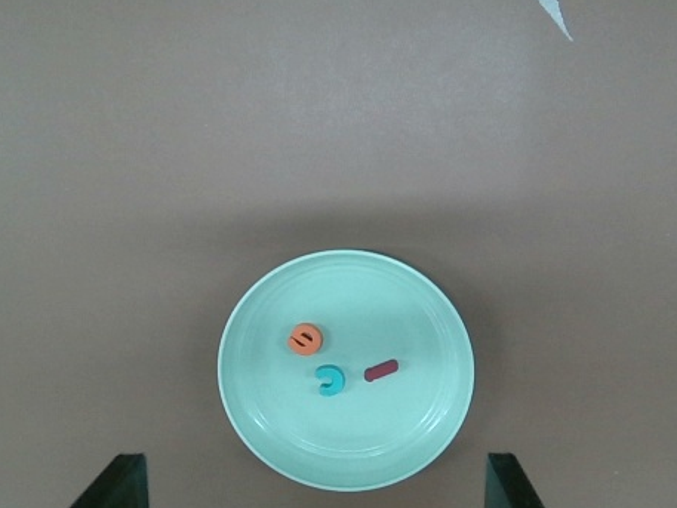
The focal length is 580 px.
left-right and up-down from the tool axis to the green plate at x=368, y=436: 21 millimetres to the right, 117 millimetres down
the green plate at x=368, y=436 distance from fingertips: 320 millimetres
